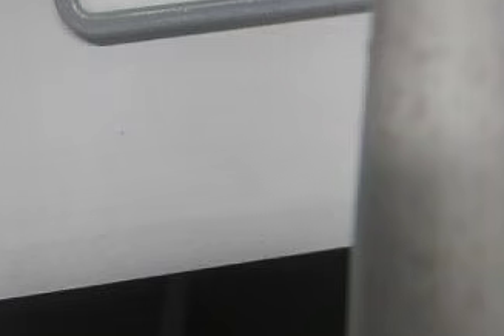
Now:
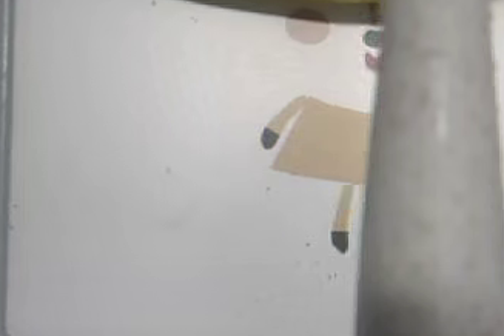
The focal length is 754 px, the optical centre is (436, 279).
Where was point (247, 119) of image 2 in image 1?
out of view
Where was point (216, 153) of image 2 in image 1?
out of view
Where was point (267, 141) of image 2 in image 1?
out of view
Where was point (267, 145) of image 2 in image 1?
out of view
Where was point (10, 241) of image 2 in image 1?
out of view
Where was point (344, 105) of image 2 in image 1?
out of view
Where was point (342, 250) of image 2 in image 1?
out of view
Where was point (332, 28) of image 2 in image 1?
out of view
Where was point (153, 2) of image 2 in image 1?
out of view
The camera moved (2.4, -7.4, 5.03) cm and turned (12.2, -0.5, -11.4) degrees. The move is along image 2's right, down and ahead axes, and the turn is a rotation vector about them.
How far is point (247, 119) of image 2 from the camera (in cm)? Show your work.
Same point in image 1: out of view, so can't triangulate
Depth ≈ 23.9 cm
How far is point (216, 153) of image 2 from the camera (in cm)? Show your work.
Same point in image 1: out of view, so can't triangulate
Depth ≈ 23.8 cm
